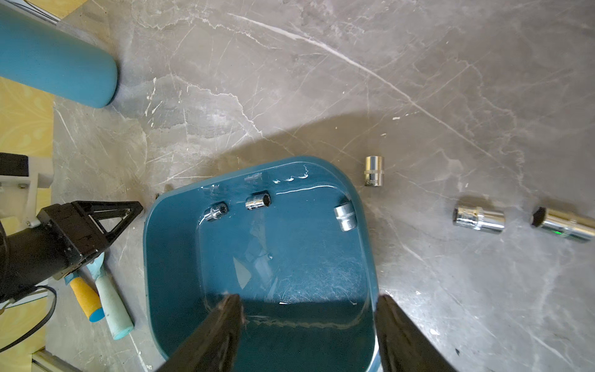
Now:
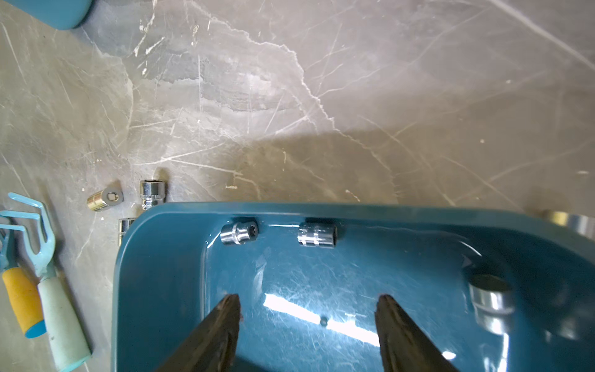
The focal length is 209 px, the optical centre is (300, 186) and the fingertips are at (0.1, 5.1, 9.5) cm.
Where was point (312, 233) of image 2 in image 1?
[253, 201]
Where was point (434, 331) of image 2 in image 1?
[327, 244]
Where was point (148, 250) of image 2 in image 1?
[161, 229]
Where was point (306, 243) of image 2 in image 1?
[251, 208]
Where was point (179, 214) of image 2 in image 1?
[176, 195]
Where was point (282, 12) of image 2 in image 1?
[227, 74]
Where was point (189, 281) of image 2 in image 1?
[189, 250]
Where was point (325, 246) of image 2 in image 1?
[262, 207]
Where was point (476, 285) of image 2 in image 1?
[335, 207]
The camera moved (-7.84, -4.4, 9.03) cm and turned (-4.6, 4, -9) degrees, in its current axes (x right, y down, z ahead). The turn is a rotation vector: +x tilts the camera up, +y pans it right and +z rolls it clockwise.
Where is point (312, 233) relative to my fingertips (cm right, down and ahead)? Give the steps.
Match in image 1: (253, 201)
Lens distortion: small
Corrected for the turn = (253, 201) rotated by (4.6, -4, 9) degrees = (237, 176)
Shift in x = 237 - 312 = -75 px
Pixels from centre = 237 - 300 = -63 px
Depth = (focal length * move right - pixels from centre * move ahead) / shift = (209 * (-7.84) - (-63) * 9.03) / (-75) = (-1638.56 - (-568.89)) / (-75) = -1069.67 / (-75) = 14.3 cm
Right of the camera ~ 0.8 cm
Down from the camera ~ 3.0 cm
Offset = (right, down, depth) - fingertips = (0.8, 3.0, 14.3) - (0.1, 5.1, 9.5) = (0.7, -2.1, 4.8) cm
Between the fingers? no
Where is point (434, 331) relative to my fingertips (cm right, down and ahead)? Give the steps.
Match in image 1: (327, 244)
Lens distortion: small
Corrected for the turn = (327, 244) rotated by (4.6, -4, 9) degrees = (304, 228)
Shift in x = 304 - 434 = -130 px
Pixels from centre = 304 - 300 = 4 px
Depth = (focal length * move right - pixels from centre * move ahead) / shift = (209 * (-7.84) - 4 * 9.03) / (-130) = (-1638.56 - 36.12) / (-130) = -1674.68 / (-130) = 12.9 cm
Right of the camera ~ 8.2 cm
Down from the camera ~ 8.4 cm
Offset = (right, down, depth) - fingertips = (8.2, 8.4, 12.9) - (0.1, 5.1, 9.5) = (8.1, 3.3, 3.4) cm
Between the fingers? no
